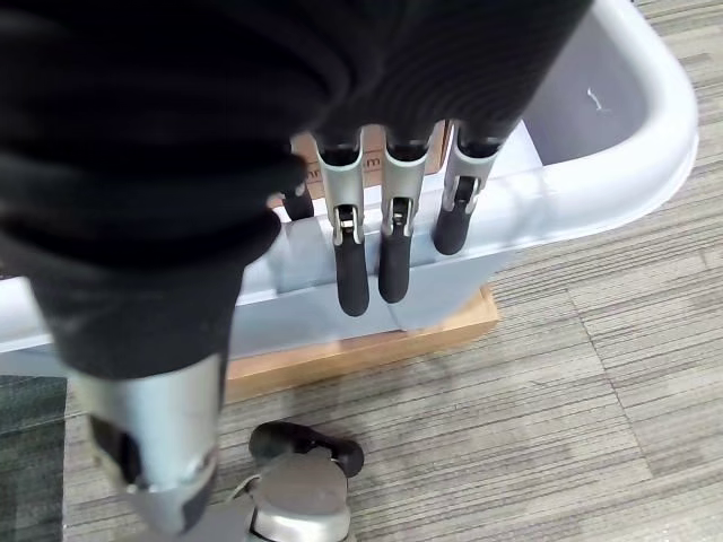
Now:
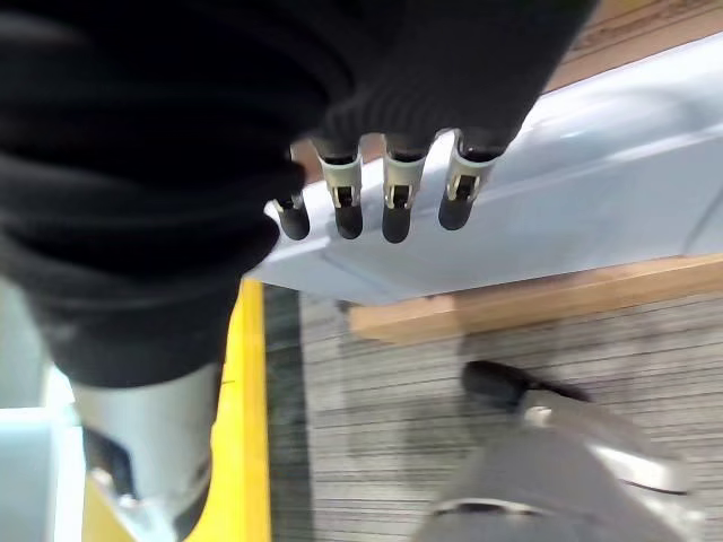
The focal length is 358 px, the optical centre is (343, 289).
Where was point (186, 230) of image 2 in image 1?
on the gripper
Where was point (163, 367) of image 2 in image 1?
on the gripper
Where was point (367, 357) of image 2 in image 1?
hidden
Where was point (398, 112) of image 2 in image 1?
on the gripper
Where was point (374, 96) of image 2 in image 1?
on the gripper
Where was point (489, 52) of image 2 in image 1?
on the gripper
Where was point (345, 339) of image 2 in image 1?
hidden
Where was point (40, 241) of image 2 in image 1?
on the gripper
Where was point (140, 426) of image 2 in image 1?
on the gripper
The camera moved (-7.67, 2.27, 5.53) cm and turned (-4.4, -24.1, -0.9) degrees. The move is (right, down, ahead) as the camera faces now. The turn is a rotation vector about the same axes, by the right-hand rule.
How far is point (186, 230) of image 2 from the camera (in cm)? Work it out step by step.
Match in image 1: it moves with the camera, so can't triangulate
Depth ~ 6.1 cm
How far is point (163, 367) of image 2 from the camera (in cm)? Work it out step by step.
Match in image 1: it moves with the camera, so can't triangulate
Depth ~ 6.9 cm
